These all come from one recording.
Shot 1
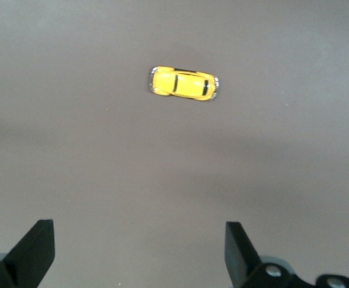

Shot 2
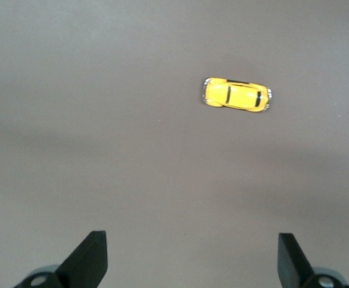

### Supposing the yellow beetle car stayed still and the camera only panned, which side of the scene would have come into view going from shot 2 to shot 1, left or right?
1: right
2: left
1

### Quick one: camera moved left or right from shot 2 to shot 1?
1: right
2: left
1

